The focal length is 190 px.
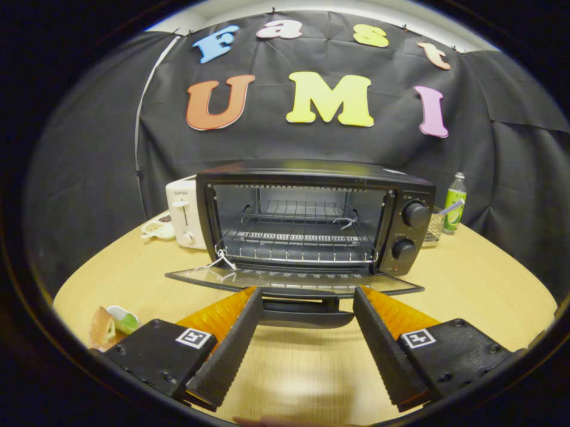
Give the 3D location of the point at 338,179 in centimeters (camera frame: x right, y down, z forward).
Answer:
(6.3, -4.6, 22.2)

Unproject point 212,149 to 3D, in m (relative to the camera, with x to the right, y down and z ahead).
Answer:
(-0.294, -0.291, 0.704)

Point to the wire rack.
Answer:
(299, 240)

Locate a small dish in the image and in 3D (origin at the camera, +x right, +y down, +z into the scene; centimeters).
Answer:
(158, 228), at (-35.7, 4.1, 45.9)

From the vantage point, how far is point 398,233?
0.776ft

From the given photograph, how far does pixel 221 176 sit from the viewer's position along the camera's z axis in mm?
235

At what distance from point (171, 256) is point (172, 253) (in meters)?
0.013

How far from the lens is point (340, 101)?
2.059ft

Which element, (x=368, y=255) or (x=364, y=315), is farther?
(x=368, y=255)

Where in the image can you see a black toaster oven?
(314, 216)

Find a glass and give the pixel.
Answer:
(433, 226)

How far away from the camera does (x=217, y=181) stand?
0.779 feet

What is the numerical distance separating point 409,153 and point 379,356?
800mm

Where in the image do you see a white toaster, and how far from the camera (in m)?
(181, 213), 0.357 m

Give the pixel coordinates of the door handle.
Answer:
(305, 313)

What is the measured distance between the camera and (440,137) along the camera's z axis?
1.891 ft

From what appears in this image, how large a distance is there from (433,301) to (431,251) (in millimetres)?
189

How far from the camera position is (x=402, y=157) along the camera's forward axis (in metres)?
0.632

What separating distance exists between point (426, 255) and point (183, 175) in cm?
88.5

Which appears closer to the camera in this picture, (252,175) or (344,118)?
(252,175)

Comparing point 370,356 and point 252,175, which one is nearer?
point 370,356

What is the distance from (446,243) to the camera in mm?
365

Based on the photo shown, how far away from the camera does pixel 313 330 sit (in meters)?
0.185
